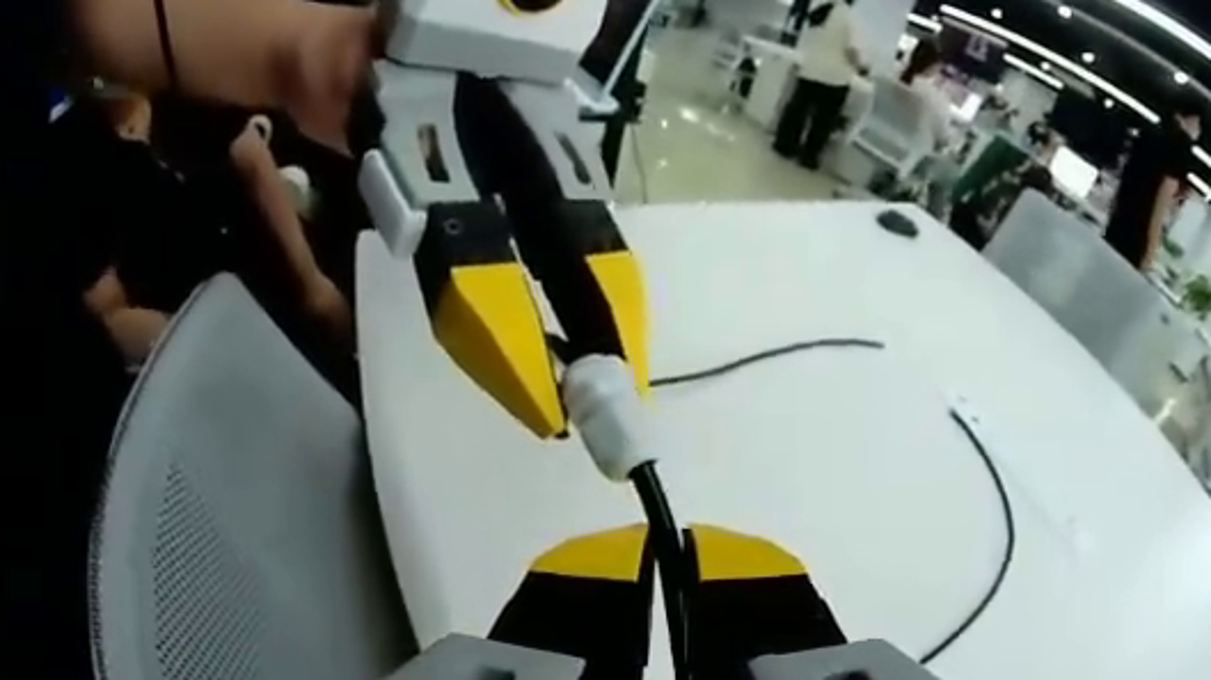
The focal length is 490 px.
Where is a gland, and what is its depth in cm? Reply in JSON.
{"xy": [596, 401], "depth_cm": 12.1}
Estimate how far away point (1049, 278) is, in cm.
84.2
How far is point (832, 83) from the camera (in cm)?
308.0
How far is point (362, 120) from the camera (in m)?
0.132
